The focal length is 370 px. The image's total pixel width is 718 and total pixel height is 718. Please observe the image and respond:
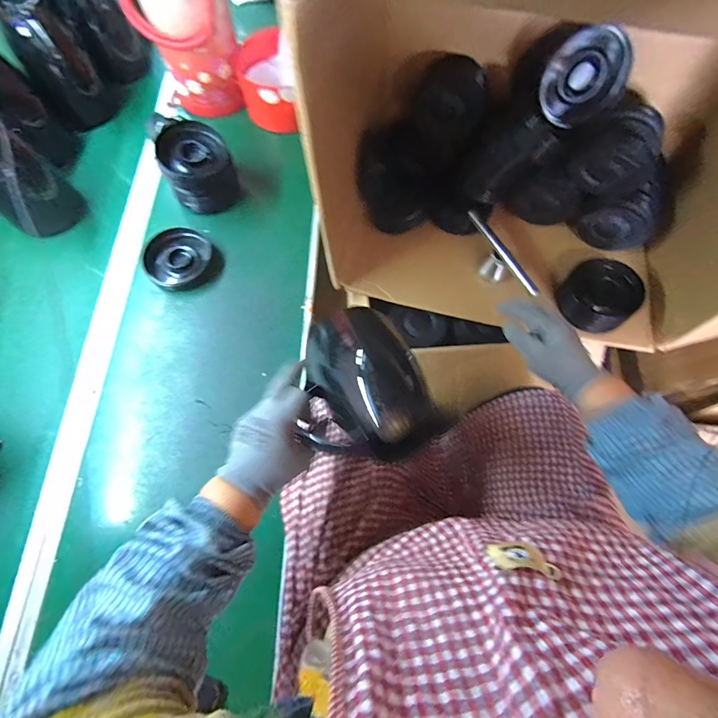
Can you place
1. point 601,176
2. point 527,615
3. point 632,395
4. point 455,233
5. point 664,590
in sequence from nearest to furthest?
point 527,615, point 664,590, point 632,395, point 601,176, point 455,233

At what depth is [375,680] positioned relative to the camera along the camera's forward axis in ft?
0.666

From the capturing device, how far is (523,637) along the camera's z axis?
0.684 ft

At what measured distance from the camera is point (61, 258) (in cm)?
70.1

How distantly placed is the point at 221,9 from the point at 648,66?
2.527ft

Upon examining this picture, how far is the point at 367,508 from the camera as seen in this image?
1.514ft

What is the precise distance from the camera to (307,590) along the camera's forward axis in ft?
1.497

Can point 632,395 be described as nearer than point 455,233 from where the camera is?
Yes

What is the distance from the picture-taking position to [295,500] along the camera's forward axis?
1.655 feet

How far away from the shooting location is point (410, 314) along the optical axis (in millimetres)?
717

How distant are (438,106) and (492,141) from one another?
11.6 cm

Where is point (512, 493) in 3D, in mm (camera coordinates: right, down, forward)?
(214, 188, 513)

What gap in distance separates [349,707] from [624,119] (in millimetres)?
784

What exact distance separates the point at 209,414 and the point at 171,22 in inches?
27.63

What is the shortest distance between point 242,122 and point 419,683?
0.984 metres

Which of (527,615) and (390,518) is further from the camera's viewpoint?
(390,518)

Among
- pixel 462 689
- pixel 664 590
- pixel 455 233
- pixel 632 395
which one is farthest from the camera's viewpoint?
pixel 455 233

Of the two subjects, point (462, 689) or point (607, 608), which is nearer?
point (462, 689)

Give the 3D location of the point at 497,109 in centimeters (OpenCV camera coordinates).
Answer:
(22.7, -40.7, 59.9)

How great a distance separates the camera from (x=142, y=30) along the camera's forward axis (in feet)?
2.223

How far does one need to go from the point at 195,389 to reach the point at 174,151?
16.61 inches

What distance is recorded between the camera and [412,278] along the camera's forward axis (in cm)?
74.4

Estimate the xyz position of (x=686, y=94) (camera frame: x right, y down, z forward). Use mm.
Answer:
(542, -439, 608)
